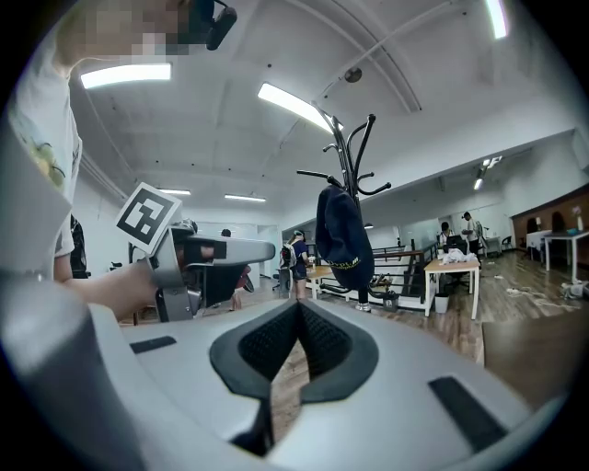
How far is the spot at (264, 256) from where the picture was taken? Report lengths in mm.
153 mm.
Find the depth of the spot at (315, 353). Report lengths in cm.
8.0 cm.
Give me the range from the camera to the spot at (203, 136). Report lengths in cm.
226.2 cm.
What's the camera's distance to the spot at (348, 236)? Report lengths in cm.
31.9 cm.
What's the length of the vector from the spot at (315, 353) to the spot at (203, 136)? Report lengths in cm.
362.4 cm.
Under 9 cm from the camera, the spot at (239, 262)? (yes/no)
No.
